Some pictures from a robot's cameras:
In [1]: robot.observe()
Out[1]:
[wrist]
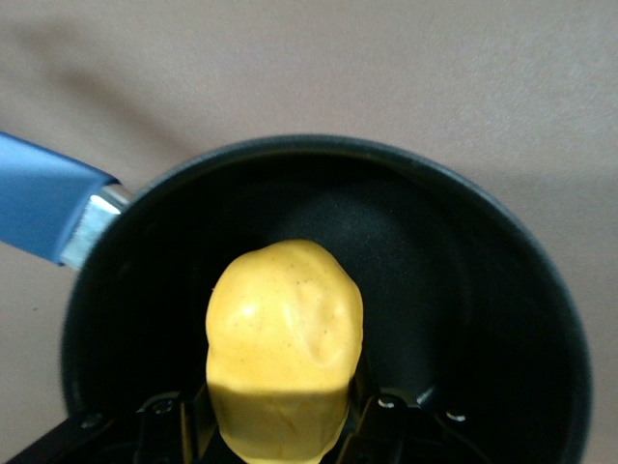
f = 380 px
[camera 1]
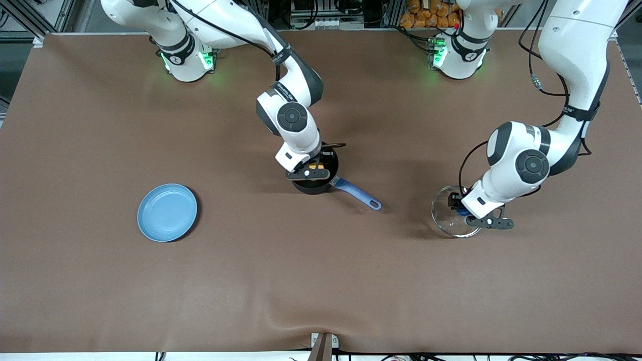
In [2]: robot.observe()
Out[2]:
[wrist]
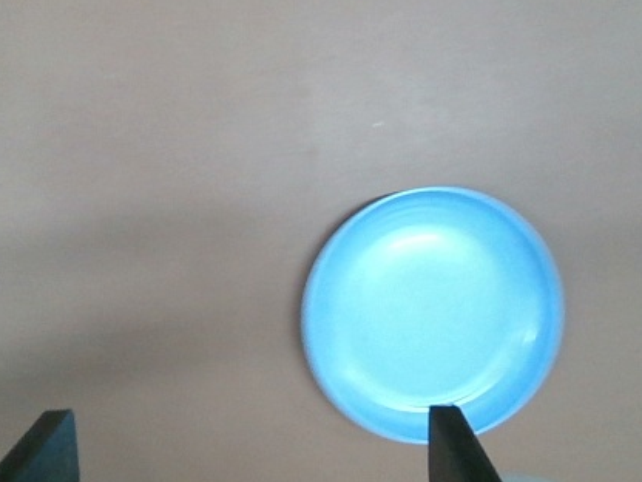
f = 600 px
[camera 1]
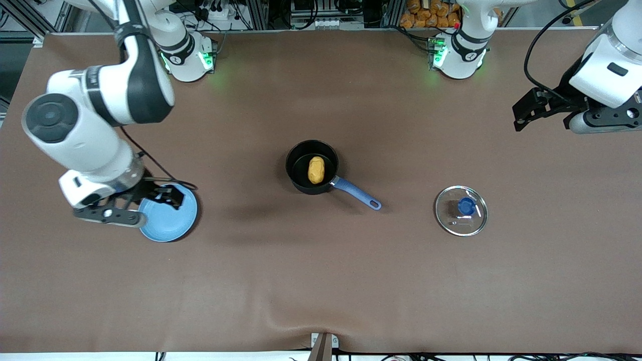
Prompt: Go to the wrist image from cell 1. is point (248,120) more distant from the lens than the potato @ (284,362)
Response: Yep.

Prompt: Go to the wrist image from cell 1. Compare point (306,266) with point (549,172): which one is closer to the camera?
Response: Point (306,266).

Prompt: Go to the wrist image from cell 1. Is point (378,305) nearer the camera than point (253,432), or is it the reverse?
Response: Point (253,432).

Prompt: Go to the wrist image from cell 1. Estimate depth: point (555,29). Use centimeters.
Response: Around 16.3 centimeters.

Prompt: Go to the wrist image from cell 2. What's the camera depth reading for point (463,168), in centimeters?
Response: Around 47.6 centimeters.

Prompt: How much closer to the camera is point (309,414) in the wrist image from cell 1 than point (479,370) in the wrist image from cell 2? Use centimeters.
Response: 36.5 centimeters.

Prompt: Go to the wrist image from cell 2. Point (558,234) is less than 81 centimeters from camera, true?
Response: Yep.

